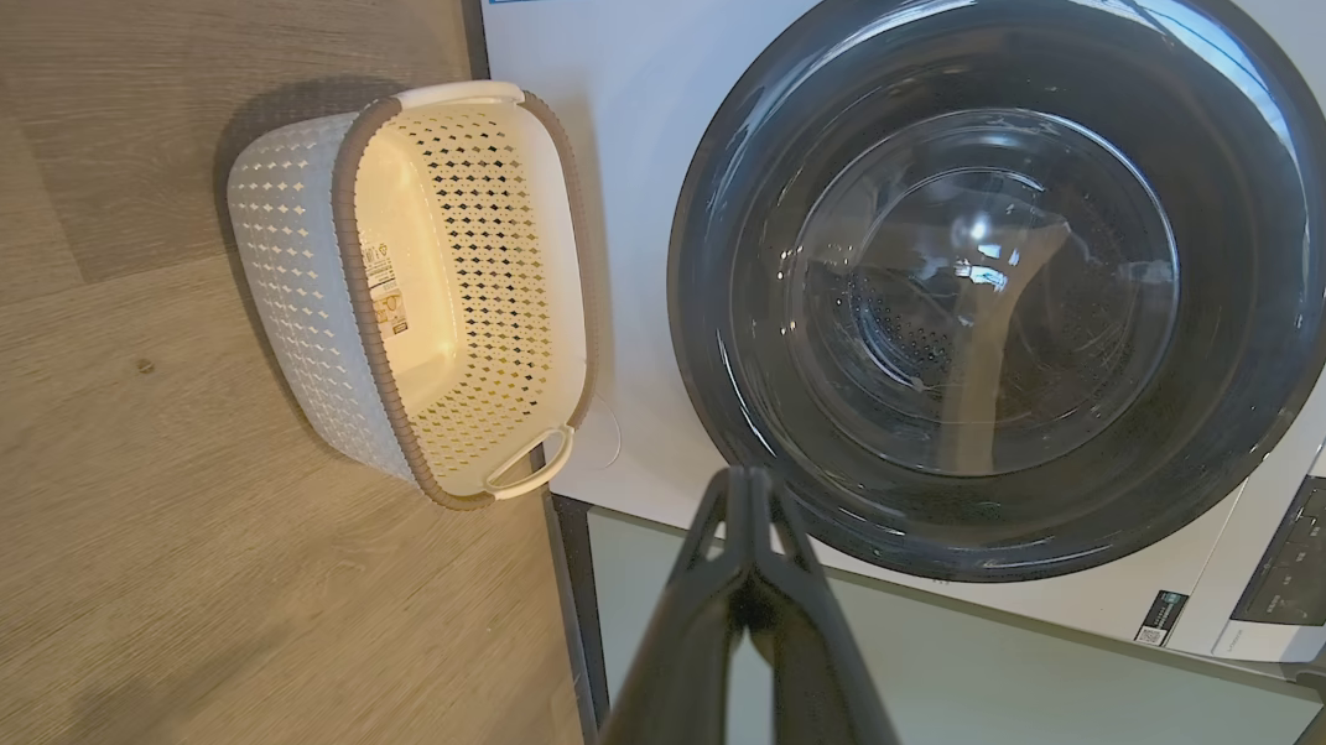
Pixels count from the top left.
1. Is the basket @ (400, 208) less or more of a hazard to an arm working on the right side of the view than to one on the left?
Less.
2. To make the centring error on the washing machine @ (1060, 248) worse, should the camera be rotated left or right?
Left.
